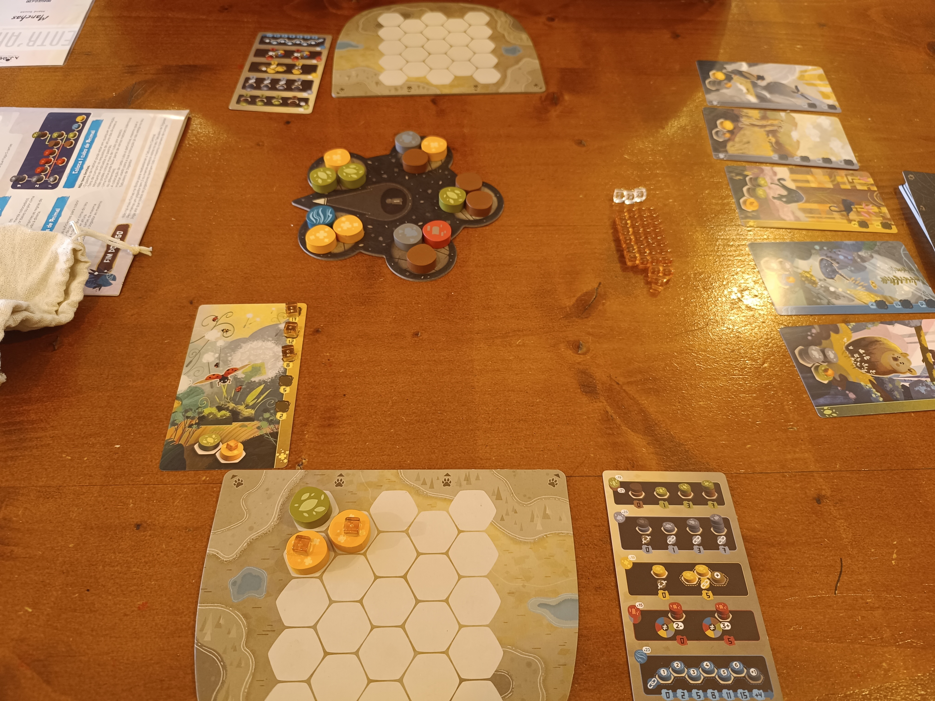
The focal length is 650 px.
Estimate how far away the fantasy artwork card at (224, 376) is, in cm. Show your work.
Opposite edges: (233, 304), (233, 469)
Physical size ~ 10.1 cm
Size in the image = 469 - 304 = 165 px
Distance from the camera = focal length * physical size / size in the image = 650 * 10.1 / 165 = 39.8 cm
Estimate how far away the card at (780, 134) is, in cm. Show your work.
Opposite edges: (707, 131), (848, 142)
Physical size ~ 12.1 cm
Size in the image = sqrt((848 - 707)**2 + (142 - 131)**2) = 141 px
Distance from the camera = focal length * physical size / size in the image = 650 * 12.1 / 141 = 55.8 cm
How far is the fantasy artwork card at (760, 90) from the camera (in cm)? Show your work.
Opposite edges: (702, 82), (831, 89)
Physical size ~ 12.0 cm
Size in the image = sqrt((831 - 702)**2 + (89 - 82)**2) = 129 px
Distance from the camera = focal length * physical size / size in the image = 650 * 12.0 / 129 = 60.5 cm
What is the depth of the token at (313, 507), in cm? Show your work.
Opposite edges: (289, 507), (331, 507)
Physical size ~ 2.3 cm
Size in the image = 331 - 289 = 42 px
Distance from the camera = focal length * physical size / size in the image = 650 * 2.3 / 42 = 35.6 cm
